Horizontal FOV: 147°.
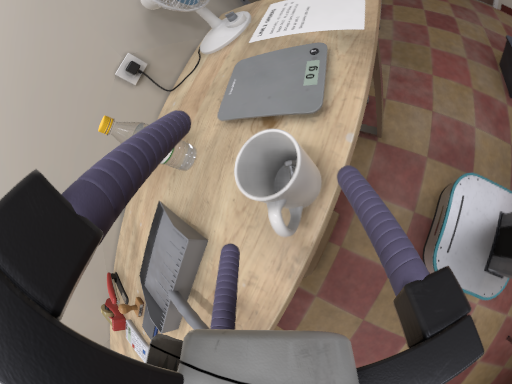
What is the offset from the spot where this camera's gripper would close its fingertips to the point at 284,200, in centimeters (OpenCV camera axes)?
(3.1, 1.2, 6.3)

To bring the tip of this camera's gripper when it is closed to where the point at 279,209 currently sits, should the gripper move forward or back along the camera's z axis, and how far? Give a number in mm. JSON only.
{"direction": "forward", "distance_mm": 57}

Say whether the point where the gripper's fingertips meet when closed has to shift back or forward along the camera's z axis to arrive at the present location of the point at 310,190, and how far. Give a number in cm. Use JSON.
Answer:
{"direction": "forward", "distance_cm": 8.7}

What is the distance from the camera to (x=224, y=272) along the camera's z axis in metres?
0.14

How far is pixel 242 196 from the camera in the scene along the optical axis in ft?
1.09

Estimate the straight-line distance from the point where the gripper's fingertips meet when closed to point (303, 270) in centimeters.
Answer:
17.8

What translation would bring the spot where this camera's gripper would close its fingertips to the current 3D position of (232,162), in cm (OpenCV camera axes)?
(-4.1, -5.1, 21.9)

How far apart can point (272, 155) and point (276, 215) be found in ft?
0.32

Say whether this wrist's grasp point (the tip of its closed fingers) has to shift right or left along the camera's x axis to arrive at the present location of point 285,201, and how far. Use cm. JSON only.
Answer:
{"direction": "right", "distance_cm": 3.2}

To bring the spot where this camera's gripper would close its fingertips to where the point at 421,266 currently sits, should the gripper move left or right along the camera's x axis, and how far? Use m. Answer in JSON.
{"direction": "right", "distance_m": 0.066}

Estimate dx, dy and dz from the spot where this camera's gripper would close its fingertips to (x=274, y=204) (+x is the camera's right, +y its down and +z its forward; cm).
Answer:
(2.0, 1.6, 6.1)

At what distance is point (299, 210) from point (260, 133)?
108 millimetres

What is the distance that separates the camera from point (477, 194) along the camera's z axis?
0.47 metres

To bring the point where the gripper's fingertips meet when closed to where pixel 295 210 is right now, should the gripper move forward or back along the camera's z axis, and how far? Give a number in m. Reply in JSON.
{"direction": "forward", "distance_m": 0.112}

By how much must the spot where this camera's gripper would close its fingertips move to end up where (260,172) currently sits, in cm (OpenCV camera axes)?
(0.8, -2.3, 12.4)

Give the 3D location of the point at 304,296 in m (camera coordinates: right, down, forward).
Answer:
(0.289, 0.622, 1.052)

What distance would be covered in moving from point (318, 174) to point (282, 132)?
8.0cm

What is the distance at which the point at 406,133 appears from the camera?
901mm

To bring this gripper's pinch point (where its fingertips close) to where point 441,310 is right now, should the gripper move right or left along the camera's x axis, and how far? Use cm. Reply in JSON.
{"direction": "right", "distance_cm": 6.5}

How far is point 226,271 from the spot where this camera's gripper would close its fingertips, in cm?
6.8
